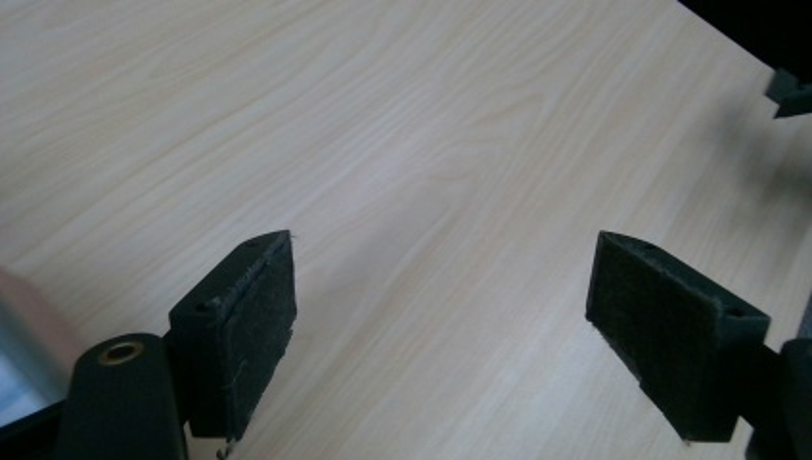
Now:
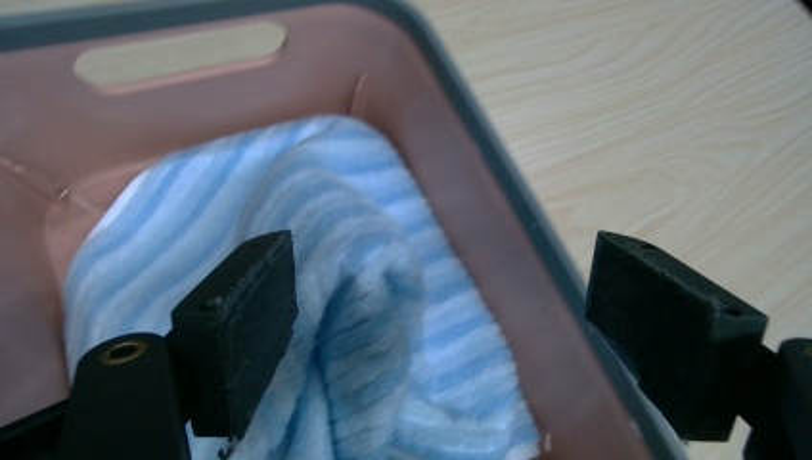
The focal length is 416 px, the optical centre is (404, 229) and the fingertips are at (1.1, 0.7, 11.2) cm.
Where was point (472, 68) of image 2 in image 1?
[160, 137]
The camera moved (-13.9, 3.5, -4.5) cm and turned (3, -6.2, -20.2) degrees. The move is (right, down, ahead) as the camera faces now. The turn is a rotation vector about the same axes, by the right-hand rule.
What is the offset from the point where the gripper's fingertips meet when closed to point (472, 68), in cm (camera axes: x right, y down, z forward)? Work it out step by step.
Match in image 1: (160, 137)
Lens distortion: small
Without the rotation = (160, 137) rotated by (-3, 6.2, 20.2) degrees = (258, 97)
Parallax in x = 258 - 472 = -214 px
Pixels from centre = 258 - 404 = -146 px
Depth = (focal length * move right - pixels from centre * move ahead) / parallax = (416 * (-13.9) - (-146) * (-4.5)) / (-214) = (-5782.4 - 657) / (-214) = -6439.4 / (-214) = 30.1 cm
Right of the camera = (x - centre x) * depth / focal length = (472 - 404) * 30.1 / 416 = 4.9 cm
Down from the camera = (y - centre y) * depth / focal length = (68 - 229) * 30.1 / 416 = -11.6 cm
From the fingertips = (right, down, depth) - fingertips = (4.9, -11.6, 30.1) - (1.1, 0.7, 11.2) = (3.8, -12.3, 18.9) cm
Would the fingertips close on that exact spot? no
